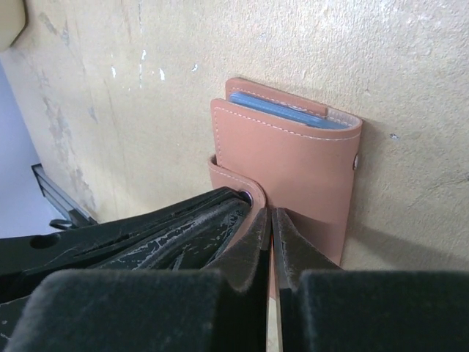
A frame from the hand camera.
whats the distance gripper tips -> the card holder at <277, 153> 0.03 meters.
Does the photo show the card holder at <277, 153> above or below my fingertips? Above.
